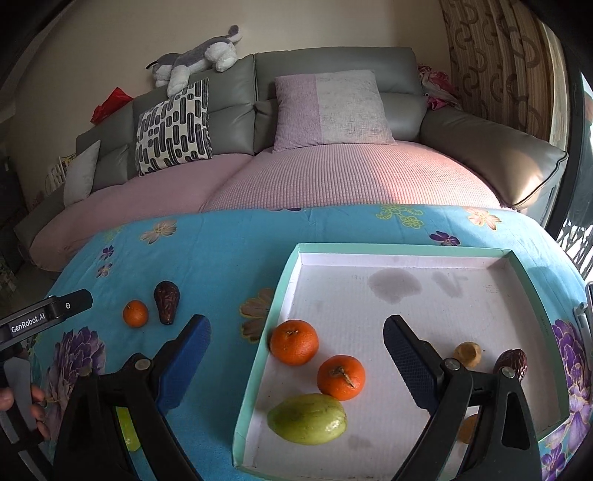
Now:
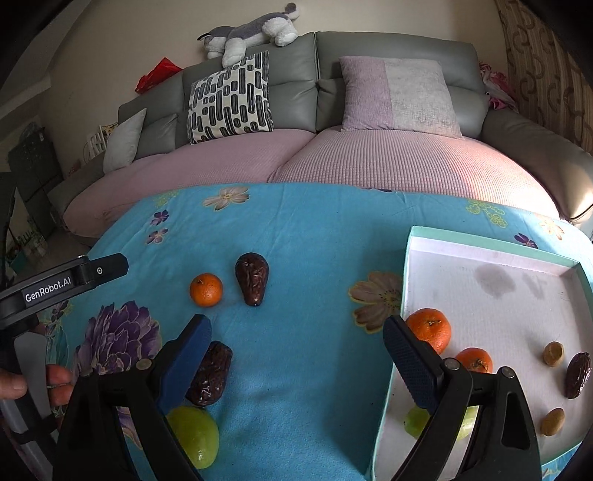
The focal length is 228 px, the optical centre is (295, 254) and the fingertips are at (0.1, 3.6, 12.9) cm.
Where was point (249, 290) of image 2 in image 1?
[162, 312]
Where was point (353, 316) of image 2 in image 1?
[240, 329]
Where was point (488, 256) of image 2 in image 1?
[387, 261]
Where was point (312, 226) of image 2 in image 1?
[220, 252]
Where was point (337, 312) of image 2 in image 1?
[228, 326]
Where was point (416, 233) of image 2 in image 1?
[301, 250]
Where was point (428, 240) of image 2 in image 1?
[316, 254]
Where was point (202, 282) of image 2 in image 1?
[130, 307]
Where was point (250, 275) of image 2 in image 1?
[162, 300]
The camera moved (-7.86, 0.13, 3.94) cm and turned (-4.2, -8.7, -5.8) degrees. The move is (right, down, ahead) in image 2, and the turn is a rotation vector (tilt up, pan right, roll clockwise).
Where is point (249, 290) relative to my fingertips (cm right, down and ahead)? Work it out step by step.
Same point in image 1: (162, 312)
Lens distortion: too large to triangulate
Depth ≈ 20.8 cm
Right of the camera = (x - centre x) × depth / focal length = (249 - 295) × 20.8 / 228 = -4.2 cm
Down from the camera = (y - centre y) × depth / focal length = (290 - 254) × 20.8 / 228 = 3.3 cm
Offset = (right, down, depth) - fingertips = (-4.2, 3.3, 20.8) - (0.1, 3.6, 12.9) = (-4.3, -0.3, 7.9) cm
Would the fingertips close on that exact spot? no
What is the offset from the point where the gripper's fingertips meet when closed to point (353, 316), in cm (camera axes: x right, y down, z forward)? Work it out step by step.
Same point in image 1: (240, 329)
Lens distortion: too large to triangulate
Depth ≈ 18.9 cm
Right of the camera ≈ 5.0 cm
Down from the camera ≈ 5.4 cm
Offset = (right, down, depth) - fingertips = (5.0, 5.4, 18.9) - (0.1, 3.6, 12.9) = (4.9, 1.8, 6.0) cm
Would the fingertips close on that exact spot? no
